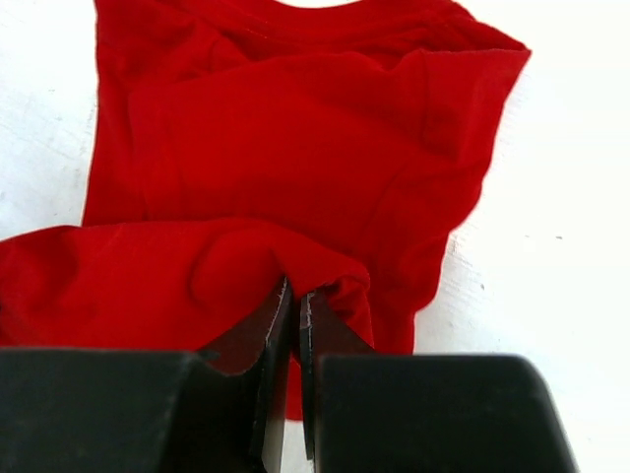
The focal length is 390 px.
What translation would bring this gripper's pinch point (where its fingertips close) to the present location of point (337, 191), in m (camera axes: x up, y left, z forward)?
(0.043, -0.018, 0.055)

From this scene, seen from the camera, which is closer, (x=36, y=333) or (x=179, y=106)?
(x=36, y=333)

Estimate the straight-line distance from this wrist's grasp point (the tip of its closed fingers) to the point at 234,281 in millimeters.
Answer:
29

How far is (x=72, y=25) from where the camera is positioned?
9.91 inches

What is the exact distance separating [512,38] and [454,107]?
0.167ft

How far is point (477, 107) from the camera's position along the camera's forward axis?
17.4 centimetres

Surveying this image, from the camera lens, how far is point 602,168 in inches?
7.47

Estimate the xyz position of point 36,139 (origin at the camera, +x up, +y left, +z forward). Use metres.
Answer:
(0.071, 0.192, 0.263)

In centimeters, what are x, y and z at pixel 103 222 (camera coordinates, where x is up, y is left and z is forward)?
(1.3, 13.6, 24.6)

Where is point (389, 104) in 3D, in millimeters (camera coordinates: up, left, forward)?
(65, -35, 182)

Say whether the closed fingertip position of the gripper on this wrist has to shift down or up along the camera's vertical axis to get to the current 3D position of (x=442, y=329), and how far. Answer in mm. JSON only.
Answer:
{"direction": "down", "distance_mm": 31}

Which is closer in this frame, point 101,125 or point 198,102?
point 198,102

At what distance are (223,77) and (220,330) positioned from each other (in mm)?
138

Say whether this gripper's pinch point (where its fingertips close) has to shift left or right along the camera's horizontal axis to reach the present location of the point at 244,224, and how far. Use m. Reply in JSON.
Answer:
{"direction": "left", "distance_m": 0.023}

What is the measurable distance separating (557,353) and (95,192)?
11.29 inches

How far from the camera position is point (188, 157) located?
0.23 metres

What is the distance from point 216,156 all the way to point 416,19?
12.9 centimetres

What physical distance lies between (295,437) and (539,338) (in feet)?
0.61

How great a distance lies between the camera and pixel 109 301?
0.17 metres

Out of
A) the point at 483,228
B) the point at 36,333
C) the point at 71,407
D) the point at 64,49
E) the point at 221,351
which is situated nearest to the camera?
the point at 71,407

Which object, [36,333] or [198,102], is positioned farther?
[198,102]

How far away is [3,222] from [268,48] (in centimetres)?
22.6

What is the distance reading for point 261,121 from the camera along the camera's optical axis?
21.2 cm

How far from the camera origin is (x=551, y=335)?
19.9cm

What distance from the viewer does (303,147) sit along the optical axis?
0.21m

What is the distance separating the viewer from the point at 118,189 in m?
0.24

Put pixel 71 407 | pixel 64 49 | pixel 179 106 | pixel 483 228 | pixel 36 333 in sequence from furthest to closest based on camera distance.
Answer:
pixel 64 49 > pixel 179 106 > pixel 483 228 > pixel 36 333 > pixel 71 407
